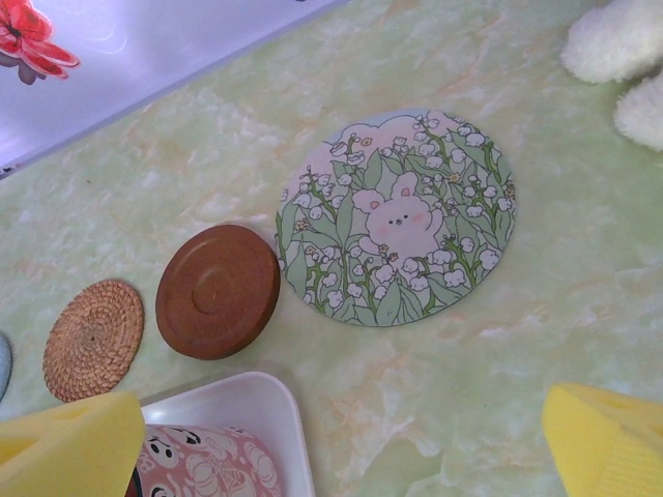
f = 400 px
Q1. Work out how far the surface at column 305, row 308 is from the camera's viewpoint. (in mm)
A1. 295 mm

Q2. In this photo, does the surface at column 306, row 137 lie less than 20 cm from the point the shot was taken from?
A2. No

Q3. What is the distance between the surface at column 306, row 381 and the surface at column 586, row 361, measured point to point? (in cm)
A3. 17 cm

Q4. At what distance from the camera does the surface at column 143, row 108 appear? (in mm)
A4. 472 mm

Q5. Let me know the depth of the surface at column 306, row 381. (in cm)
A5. 27 cm

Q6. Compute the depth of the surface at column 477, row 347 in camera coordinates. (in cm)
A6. 24 cm

